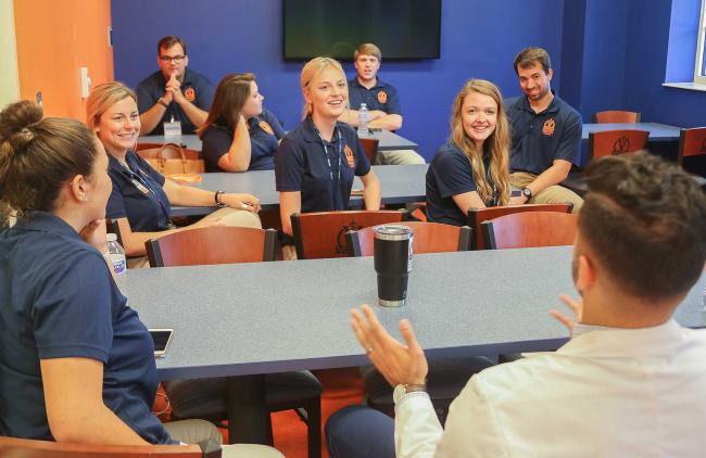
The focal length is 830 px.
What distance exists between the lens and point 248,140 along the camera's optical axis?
4688 mm

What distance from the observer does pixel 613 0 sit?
7727 millimetres

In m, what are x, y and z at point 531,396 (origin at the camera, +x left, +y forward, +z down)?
(-0.26, 1.21, 0.24)

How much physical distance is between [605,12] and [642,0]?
1.11ft

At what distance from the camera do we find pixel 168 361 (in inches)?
76.0

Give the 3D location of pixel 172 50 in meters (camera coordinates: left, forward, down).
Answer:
(1.37, 6.34, -1.36)

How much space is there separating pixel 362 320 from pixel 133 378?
503 mm

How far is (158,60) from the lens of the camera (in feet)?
23.8

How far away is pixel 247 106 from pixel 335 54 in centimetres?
296

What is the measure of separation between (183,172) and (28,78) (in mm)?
1333

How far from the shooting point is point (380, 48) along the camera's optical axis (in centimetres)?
780

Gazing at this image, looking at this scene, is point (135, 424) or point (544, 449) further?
point (135, 424)

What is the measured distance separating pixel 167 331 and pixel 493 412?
43.5 inches

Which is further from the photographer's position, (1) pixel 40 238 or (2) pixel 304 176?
(2) pixel 304 176

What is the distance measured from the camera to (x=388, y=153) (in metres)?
6.55

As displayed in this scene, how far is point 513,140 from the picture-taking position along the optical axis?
5375mm

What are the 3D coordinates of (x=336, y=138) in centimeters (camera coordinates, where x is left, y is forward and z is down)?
(8, 380, -41)

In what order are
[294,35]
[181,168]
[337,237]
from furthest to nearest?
[294,35], [181,168], [337,237]

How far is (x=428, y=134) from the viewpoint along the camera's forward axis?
8.25 m

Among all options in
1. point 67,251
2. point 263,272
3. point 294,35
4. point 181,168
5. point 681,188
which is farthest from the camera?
point 294,35

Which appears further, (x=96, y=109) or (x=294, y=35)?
(x=294, y=35)

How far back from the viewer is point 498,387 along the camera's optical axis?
4.02 feet

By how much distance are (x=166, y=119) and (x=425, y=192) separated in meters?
2.93
